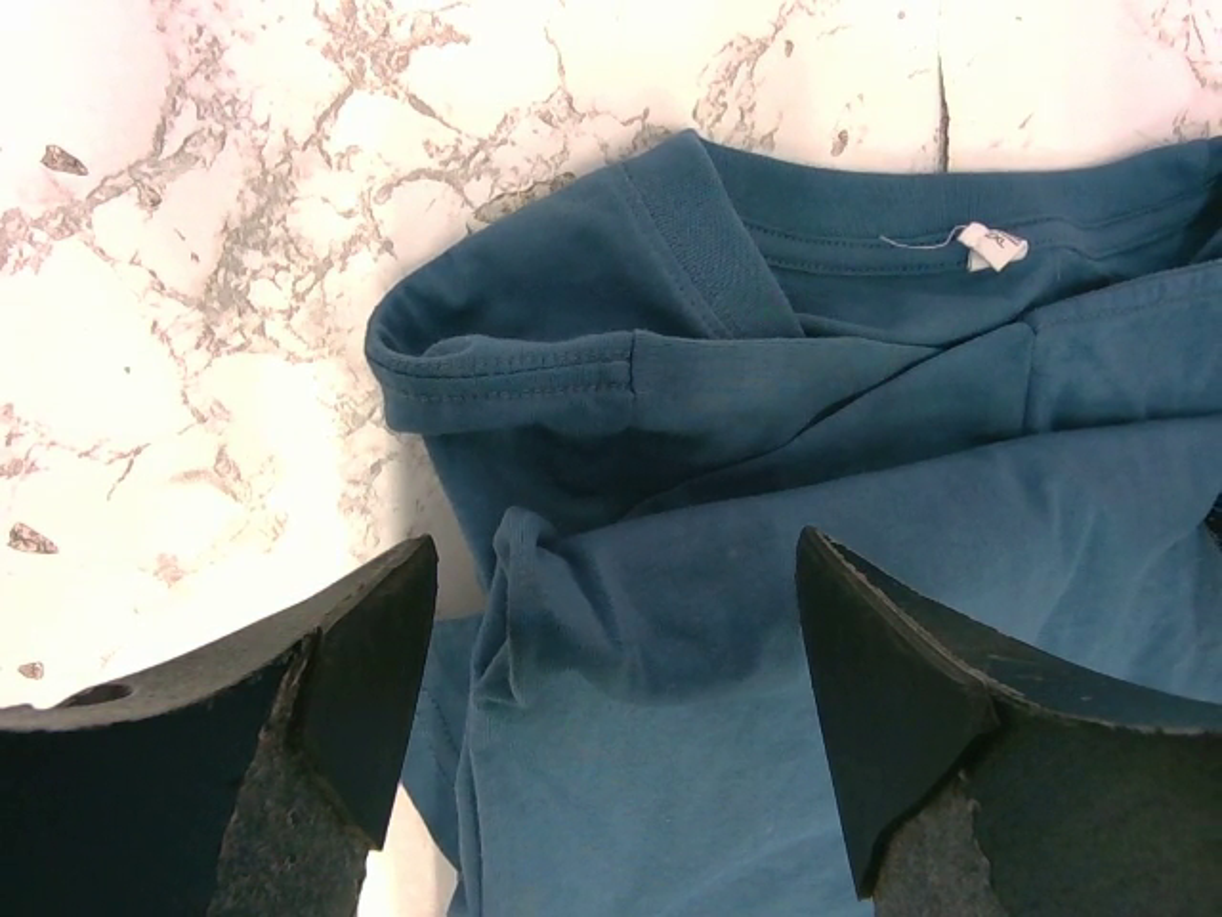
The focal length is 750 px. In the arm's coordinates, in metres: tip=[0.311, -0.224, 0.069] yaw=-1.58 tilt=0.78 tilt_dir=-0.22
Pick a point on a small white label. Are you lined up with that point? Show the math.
Small white label: pixel (990, 247)
Going straight down, the gripper lands at: (603, 542)
Gap right in the picture: about 0.107 m
Gap up in the picture: about 0.069 m
Picture right, in the arm's axes = (cos(yaw), sin(yaw)) = (cos(-1.58), sin(-1.58)) = (-0.009, -1.000)
Picture up, in the arm's axes = (-sin(yaw), cos(yaw)) = (1.000, -0.009)
Move = gap right * picture right + gap up * picture up = 0.107 * (-0.009, -1.000) + 0.069 * (1.000, -0.009) = (0.068, -0.108) m
Goal = tip + move = (0.311, -0.224) + (0.068, -0.108) = (0.379, -0.332) m
Distance to move = sqrt(0.068^2 + (-0.108)^2) = 0.128 m
Lined up (within 0.02 m)? 0.128 >= 0.02, so no
